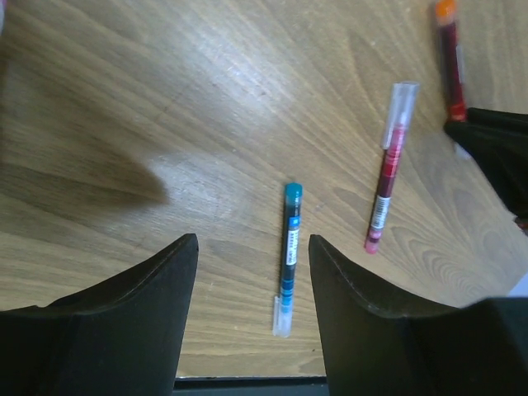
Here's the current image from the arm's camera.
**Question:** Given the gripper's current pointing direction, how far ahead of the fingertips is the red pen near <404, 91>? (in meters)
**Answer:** 0.100 m

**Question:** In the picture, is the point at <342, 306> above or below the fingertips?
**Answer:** Below

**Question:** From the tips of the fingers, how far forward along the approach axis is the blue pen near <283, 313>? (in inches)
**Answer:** 0.5 in

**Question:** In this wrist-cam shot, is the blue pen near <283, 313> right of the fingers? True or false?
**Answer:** True

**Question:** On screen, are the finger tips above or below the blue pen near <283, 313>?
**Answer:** Above

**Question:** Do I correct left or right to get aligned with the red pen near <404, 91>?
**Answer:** Right

